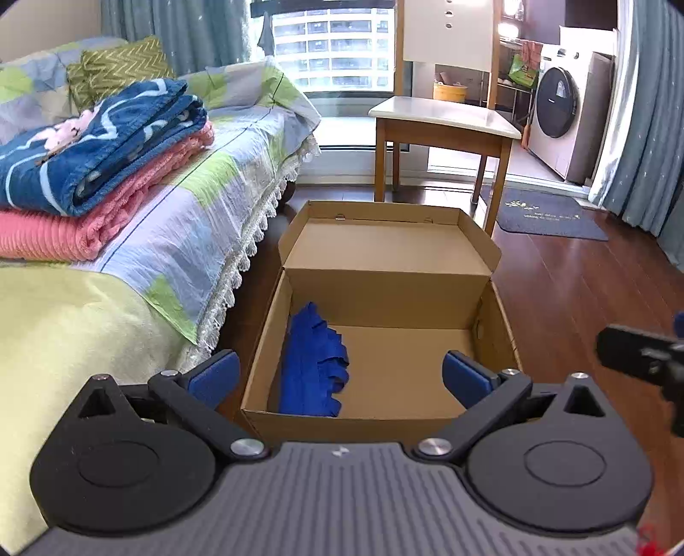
So how far away from us is the folded navy blanket at pixel (98, 145) in this picture?
1) 287 mm
2) 169 mm
-> 1) 287 mm
So how far away from us is the washing machine at pixel (560, 115) in this picture?
1) 1327 mm
2) 658 mm
-> 1) 1327 mm
So how far away from us is the crumpled blue cloth shopping bag at pixel (314, 363) in this picture?
1) 416 mm
2) 838 mm
3) 207 mm
-> 1) 416 mm
So how far away from us is the patchwork sheet at pixel (184, 222) in this picture?
1) 430 mm
2) 814 mm
-> 1) 430 mm
